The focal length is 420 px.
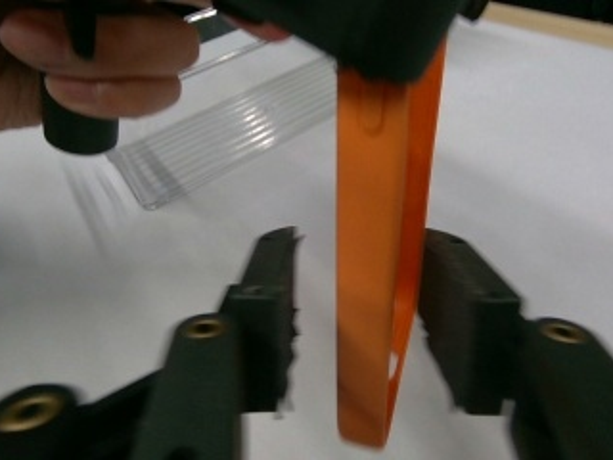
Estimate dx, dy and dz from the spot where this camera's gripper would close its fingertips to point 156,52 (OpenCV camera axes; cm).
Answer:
(-6.6, -7.0, 3.8)

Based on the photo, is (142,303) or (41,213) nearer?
(142,303)

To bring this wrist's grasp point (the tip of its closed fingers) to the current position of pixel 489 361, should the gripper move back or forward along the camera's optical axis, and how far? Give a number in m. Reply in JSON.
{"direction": "back", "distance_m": 0.040}

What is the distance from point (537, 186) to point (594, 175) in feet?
0.11

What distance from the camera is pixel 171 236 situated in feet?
0.85

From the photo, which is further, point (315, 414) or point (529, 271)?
point (529, 271)

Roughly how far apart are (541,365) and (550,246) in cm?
16.8

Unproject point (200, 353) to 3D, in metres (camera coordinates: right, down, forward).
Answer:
(-0.016, 0.019, 0.064)

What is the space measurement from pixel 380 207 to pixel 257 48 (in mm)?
432

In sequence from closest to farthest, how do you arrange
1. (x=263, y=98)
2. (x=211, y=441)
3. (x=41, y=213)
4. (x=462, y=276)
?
(x=211, y=441) → (x=462, y=276) → (x=41, y=213) → (x=263, y=98)

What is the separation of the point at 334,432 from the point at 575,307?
0.12 meters

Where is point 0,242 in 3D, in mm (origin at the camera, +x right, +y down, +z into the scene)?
(-208, 8, 287)

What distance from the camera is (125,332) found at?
0.700 feet

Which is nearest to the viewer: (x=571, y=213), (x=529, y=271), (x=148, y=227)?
(x=529, y=271)

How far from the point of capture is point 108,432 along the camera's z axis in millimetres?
63

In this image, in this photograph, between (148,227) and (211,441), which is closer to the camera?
(211,441)

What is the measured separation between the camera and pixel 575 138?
257 millimetres

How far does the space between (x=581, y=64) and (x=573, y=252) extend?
8.09 inches

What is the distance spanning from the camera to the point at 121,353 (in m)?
0.20

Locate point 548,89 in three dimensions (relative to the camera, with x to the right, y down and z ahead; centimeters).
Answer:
(18.0, -10.5, 30.3)

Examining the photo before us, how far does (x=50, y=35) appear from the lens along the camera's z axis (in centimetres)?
13.3

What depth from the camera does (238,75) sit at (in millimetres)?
405

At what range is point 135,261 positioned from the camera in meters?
0.25

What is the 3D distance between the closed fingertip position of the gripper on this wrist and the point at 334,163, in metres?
0.18

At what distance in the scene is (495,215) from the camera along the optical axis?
0.735 ft

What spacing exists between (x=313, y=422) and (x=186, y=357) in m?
0.12

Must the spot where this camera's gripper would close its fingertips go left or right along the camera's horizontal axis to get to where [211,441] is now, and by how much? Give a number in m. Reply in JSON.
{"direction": "left", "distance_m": 0.023}
